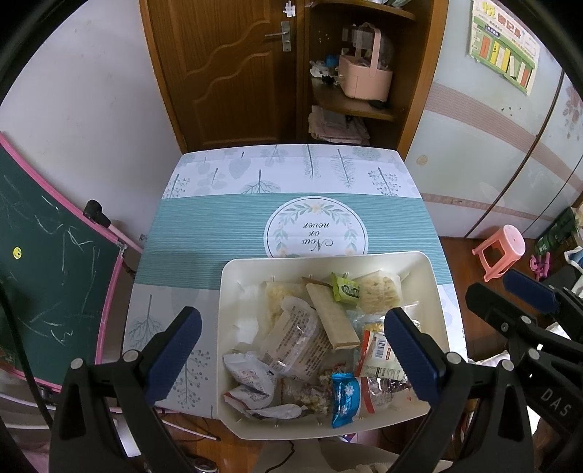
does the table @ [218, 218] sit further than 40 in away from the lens no
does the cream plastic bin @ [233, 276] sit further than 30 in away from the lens no
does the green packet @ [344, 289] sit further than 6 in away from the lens yes
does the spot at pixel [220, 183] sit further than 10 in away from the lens yes
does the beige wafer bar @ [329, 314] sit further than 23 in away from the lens no
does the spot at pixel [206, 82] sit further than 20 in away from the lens yes
